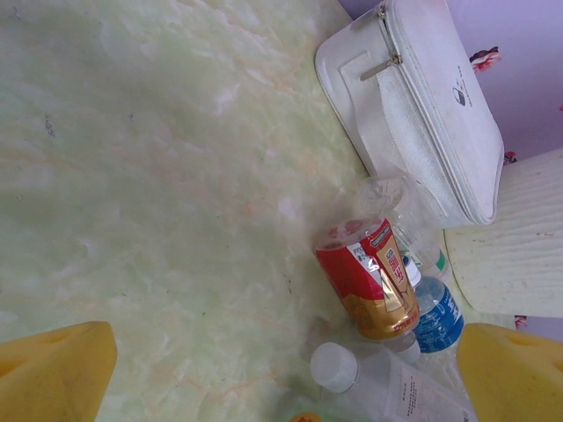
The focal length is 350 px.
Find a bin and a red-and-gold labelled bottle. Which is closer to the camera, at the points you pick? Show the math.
Bin: pixel (514, 255), depth ≈ 44.1 cm
Red-and-gold labelled bottle: pixel (369, 281), depth ≈ 26.8 cm
Depths: 26.8 < 44.1
Answer: red-and-gold labelled bottle
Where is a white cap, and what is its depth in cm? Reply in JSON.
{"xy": [334, 367], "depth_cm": 23.4}
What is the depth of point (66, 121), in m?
0.184
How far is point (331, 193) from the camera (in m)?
0.336
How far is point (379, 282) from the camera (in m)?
0.269
